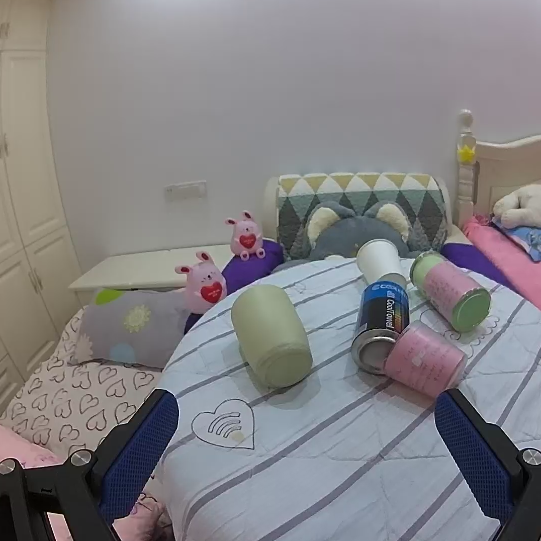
Input: In image coordinates where y increases downward, which object has the bigger y value: the pink cup at (x=421, y=360) or the white paper cup at (x=376, y=258)?
Output: the pink cup
Input: Which direction, as seen by the camera, would carry the pink cup at (x=421, y=360) away from the pale green cylinder at (x=273, y=340) rather than toward it: right or left?
Output: right
Input: Scanning the image from left to right, is the white paper cup at (x=376, y=258) passed before the pale green cylinder at (x=273, y=340)?
Output: no
